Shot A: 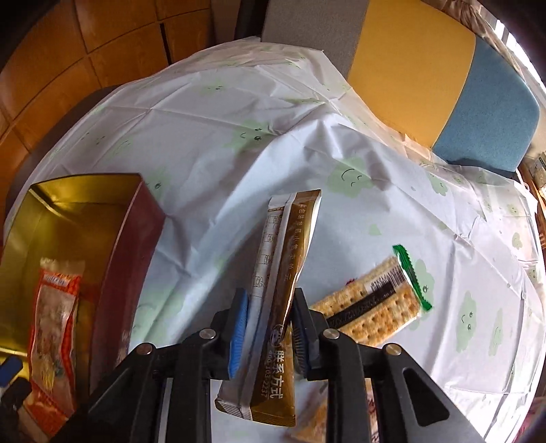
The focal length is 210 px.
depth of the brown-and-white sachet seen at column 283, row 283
about 4.4 inches

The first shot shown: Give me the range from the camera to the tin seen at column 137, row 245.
about 5.3 inches

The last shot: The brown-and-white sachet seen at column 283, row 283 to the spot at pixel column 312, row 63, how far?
about 23.1 inches

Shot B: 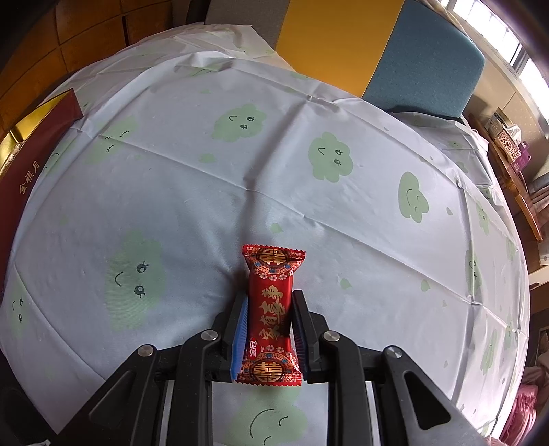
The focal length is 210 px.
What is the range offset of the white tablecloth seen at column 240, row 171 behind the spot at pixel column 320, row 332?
about 2.9 inches

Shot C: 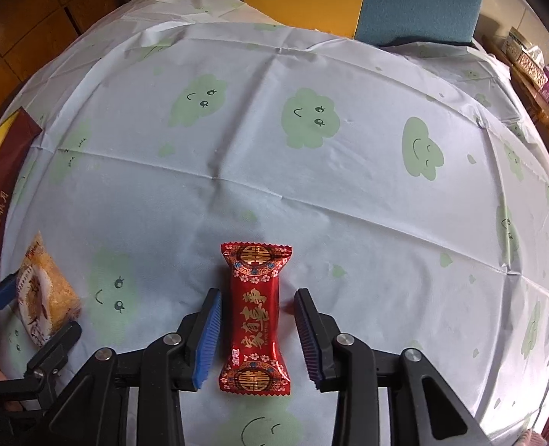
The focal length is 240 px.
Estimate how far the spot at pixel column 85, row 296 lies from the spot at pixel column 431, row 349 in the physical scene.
about 9.3 inches

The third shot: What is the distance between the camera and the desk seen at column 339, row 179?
about 5.9 inches

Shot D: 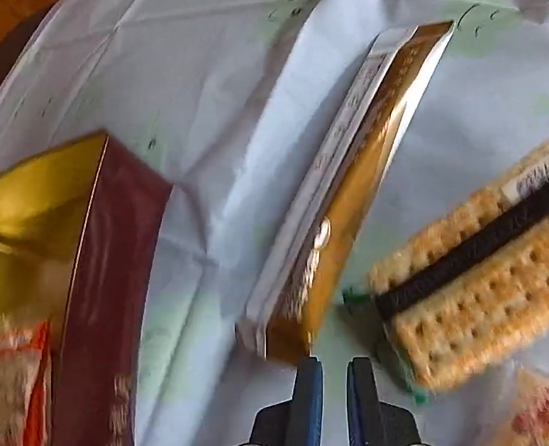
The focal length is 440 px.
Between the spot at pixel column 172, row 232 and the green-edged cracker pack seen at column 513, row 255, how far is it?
about 6.3 inches

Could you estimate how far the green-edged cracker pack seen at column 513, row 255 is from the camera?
about 4.5 inches

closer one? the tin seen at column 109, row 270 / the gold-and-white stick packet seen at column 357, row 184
the gold-and-white stick packet

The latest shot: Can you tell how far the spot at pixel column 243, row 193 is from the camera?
about 8.1 inches

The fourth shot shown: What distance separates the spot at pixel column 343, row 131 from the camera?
about 7.0 inches

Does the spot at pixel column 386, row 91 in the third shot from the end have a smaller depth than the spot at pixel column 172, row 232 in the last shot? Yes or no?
no

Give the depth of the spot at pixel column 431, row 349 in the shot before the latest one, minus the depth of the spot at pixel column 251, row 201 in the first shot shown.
-2.7 inches

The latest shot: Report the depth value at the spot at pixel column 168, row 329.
about 7.8 inches

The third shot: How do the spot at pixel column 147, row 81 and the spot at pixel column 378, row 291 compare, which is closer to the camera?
the spot at pixel column 378, row 291

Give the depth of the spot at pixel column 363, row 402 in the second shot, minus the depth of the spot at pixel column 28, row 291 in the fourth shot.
-9.4 inches

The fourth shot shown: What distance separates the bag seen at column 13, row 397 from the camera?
about 8.3 inches

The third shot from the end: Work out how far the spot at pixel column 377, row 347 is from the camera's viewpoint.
about 4.7 inches

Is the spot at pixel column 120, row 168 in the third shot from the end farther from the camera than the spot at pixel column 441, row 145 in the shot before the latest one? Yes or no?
no

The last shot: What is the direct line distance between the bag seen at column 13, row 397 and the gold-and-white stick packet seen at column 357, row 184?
about 8.9 inches

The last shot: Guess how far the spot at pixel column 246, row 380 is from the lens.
about 6.8 inches

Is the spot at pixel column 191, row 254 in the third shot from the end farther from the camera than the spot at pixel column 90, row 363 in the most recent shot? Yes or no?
no

